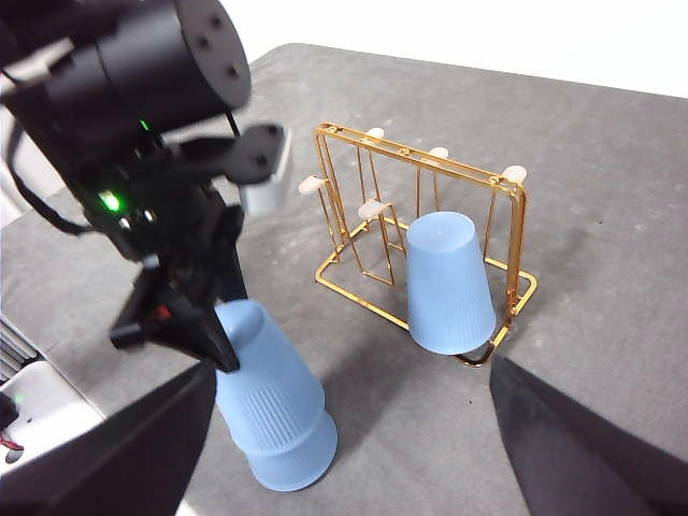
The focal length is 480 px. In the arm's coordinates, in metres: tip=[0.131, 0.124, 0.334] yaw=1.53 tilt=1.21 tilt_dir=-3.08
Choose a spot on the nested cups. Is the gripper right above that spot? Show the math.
Nested cups: pixel (269, 392)
Where the gripper would land: below the picture
Offset right in the picture ≈ -0.109 m
Offset up in the picture ≈ 0.123 m
Picture right, in the arm's axes = (cos(yaw), sin(yaw)) = (cos(1.53), sin(1.53)) = (0.041, 0.999)
Picture up, in the arm's axes = (-sin(yaw), cos(yaw)) = (-0.999, 0.041)
Move = offset right × picture right + offset up × picture up = -0.109 × (0.041, 0.999) + 0.123 × (-0.999, 0.041) = (-0.127, -0.104) m
Goal = tip + move = (0.131, 0.124) + (-0.127, -0.104) = (0.004, 0.020) m
Length of the move = √((-0.127)² + (-0.104)²) = 0.164 m
Lined up (within 0.02 m)? 0.164 ≥ 0.02, so no
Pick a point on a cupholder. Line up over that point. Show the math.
Cupholder: pixel (419, 157)
Where the gripper would land: below the picture
Offset right in the picture ≈ 0.026 m
Offset up in the picture ≈ 0.308 m
Picture right, in the arm's axes = (cos(yaw), sin(yaw)) = (cos(1.53), sin(1.53)) = (0.041, 0.999)
Picture up, in the arm's axes = (-sin(yaw), cos(yaw)) = (-0.999, 0.041)
Move = offset right × picture right + offset up × picture up = 0.026 × (0.041, 0.999) + 0.308 × (-0.999, 0.041) = (-0.307, 0.039) m
Goal = tip + move = (0.131, 0.124) + (-0.307, 0.039) = (-0.176, 0.163) m
Length of the move = √((-0.307)² + 0.039²) = 0.309 m
Lined up before moving (within 0.02 m)? 0.309 ≥ 0.02, so no
